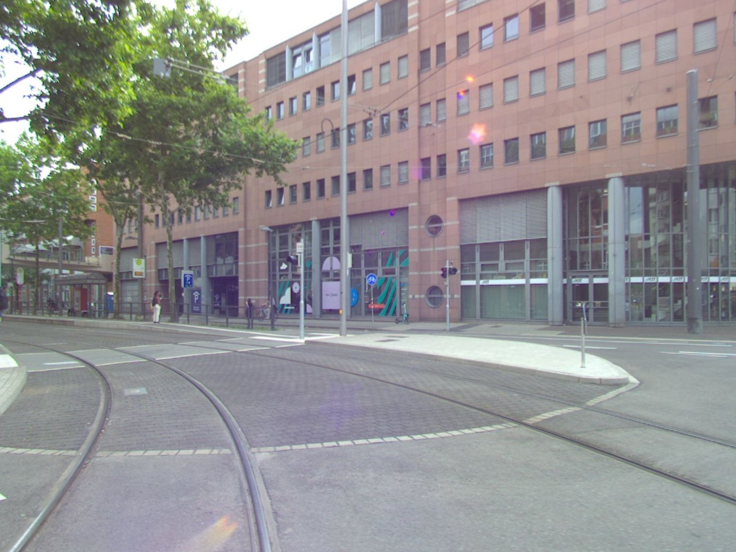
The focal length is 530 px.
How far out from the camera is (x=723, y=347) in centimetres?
1488

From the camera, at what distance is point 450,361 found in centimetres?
1234

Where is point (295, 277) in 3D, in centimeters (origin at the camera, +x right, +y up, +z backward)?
(-593, -9, -4294)

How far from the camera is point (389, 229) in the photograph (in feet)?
108

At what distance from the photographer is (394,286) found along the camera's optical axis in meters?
32.9

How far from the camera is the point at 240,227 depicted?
4200cm

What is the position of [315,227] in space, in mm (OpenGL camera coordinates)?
(-3675, 3277, -36893)

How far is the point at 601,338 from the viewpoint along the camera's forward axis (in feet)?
64.3

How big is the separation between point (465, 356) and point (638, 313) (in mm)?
19157

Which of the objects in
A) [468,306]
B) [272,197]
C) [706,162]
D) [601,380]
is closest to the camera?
[601,380]

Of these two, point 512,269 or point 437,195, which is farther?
point 437,195

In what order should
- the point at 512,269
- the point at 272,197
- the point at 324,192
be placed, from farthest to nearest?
the point at 272,197
the point at 324,192
the point at 512,269

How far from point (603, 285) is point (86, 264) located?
55.8 m

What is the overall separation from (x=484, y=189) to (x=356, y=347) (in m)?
16.5

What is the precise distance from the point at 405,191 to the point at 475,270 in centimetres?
637

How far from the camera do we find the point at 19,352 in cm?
1496

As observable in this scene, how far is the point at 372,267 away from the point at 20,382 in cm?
2606

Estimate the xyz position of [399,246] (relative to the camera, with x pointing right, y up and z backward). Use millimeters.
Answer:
(1936, 1784, -32513)

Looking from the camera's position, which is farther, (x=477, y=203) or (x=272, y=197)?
(x=272, y=197)

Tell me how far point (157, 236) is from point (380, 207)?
27.1 metres

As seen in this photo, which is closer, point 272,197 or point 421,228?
point 421,228

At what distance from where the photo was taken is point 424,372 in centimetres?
1056

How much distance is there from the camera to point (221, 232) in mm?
43705
